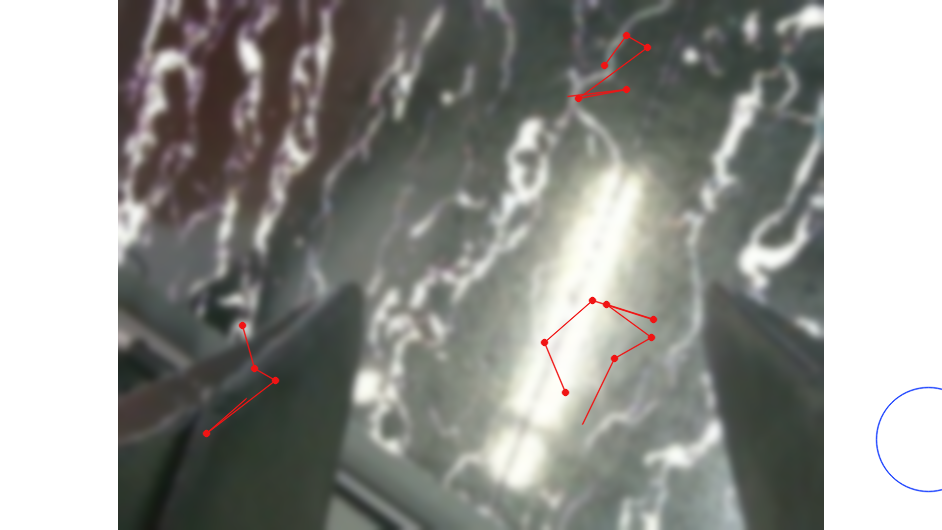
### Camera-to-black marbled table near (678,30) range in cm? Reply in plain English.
Looks like 33.4 cm.

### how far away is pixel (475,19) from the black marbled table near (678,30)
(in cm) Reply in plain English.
Straight line: 11.4 cm.

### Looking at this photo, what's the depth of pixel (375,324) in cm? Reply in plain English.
Estimated at 42.9 cm.

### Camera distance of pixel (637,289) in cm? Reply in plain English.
Roughly 34.8 cm.

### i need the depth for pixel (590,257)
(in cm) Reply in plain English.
It's 36.0 cm away.

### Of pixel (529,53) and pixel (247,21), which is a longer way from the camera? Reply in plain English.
Pixel (247,21) is the farther one.

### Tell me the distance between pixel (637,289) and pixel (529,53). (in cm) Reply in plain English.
It's about 13.5 cm.

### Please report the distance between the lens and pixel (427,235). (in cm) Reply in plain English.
Estimated at 40.9 cm.

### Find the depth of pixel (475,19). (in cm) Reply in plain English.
The camera is 39.1 cm from pixel (475,19).

